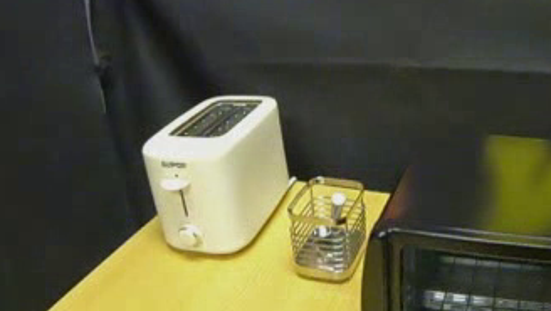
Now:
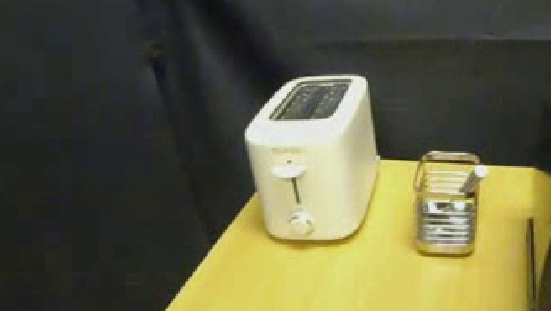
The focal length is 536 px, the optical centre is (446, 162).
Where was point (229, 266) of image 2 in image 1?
[121, 271]
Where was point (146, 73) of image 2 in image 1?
[94, 82]
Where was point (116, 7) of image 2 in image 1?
[69, 20]
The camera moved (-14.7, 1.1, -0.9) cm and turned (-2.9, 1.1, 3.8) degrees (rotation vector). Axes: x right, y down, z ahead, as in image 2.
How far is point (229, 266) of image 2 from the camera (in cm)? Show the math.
Same point in image 1: (121, 271)
Lens distortion: too large to triangulate
Depth by eye ≈ 56.5 cm
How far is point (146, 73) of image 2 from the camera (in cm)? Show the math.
Same point in image 1: (94, 82)
Lens distortion: too large to triangulate
Depth by eye ≈ 75.9 cm
